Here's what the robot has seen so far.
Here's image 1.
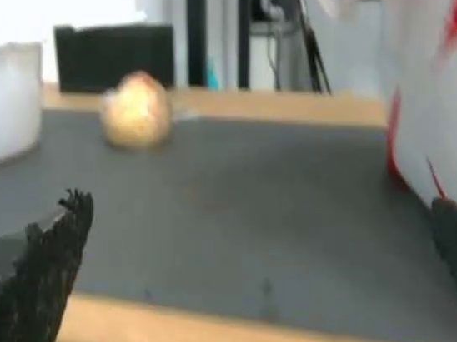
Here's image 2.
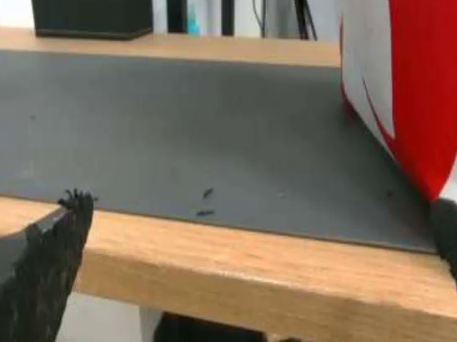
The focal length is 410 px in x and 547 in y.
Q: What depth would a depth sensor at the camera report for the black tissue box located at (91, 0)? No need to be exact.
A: ~0.77 m
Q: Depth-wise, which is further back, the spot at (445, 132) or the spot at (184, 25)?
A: the spot at (184, 25)
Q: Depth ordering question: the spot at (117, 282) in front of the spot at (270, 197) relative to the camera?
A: yes
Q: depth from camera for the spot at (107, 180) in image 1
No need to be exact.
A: ~0.42 m
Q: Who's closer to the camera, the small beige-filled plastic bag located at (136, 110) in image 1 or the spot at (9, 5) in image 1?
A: the small beige-filled plastic bag located at (136, 110) in image 1
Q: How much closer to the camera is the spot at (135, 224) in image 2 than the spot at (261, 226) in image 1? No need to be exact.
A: 0.08 m
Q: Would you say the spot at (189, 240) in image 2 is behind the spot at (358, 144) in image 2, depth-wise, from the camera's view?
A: no
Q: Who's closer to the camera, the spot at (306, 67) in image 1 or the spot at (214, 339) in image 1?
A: the spot at (214, 339) in image 1
